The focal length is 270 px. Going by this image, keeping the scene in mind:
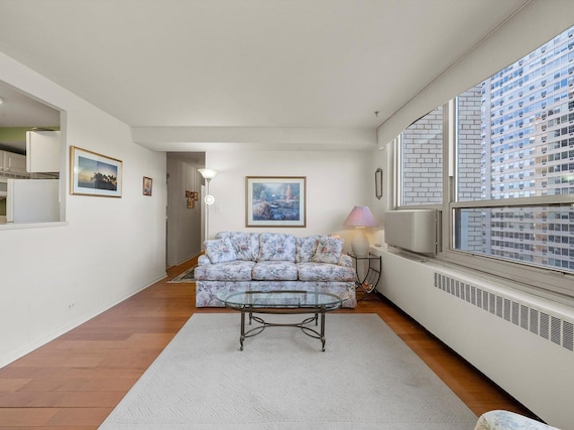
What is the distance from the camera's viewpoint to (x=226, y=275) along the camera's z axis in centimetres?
348

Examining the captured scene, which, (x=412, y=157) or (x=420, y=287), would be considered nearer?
(x=420, y=287)

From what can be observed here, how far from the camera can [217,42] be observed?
2.00 metres

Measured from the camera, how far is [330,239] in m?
4.03

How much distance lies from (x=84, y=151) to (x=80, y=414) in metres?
2.63

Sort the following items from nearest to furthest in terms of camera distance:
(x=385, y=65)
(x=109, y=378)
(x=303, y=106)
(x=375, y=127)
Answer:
(x=109, y=378) → (x=385, y=65) → (x=303, y=106) → (x=375, y=127)

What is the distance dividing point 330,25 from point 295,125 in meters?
2.12

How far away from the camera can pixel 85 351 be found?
2313 millimetres

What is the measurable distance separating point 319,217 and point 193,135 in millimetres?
2403

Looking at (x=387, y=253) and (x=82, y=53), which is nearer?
(x=82, y=53)

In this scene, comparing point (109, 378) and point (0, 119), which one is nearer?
point (109, 378)

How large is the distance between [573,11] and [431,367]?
2.43 m

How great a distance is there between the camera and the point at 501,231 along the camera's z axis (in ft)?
6.75

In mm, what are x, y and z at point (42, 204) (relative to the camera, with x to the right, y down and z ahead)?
(-2665, -110, 2872)

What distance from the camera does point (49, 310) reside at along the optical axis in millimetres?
2536

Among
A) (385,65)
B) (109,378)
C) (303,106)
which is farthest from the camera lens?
(303,106)

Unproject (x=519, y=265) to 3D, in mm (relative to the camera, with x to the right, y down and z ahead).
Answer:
(1599, 348, 1847)

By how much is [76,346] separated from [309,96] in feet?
11.0

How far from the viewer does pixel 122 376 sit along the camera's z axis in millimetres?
1978

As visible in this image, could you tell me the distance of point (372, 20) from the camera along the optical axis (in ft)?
5.80

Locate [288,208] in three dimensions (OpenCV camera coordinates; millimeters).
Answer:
(16, -104, 4539)

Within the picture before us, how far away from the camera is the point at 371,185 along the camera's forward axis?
14.9 ft

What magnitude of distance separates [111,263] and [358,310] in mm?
3273
